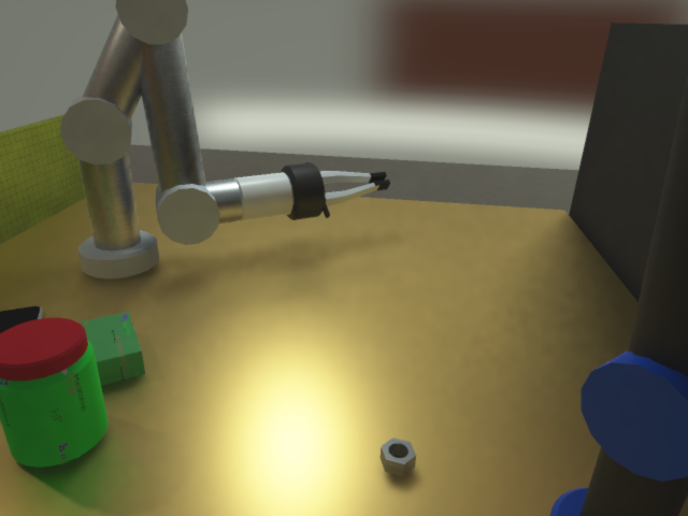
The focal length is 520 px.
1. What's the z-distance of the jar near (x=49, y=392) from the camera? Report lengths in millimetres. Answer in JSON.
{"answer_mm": 390}
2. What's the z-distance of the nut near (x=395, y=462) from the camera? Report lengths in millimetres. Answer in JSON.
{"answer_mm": 418}
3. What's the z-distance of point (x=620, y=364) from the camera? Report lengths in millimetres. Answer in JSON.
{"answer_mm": 275}
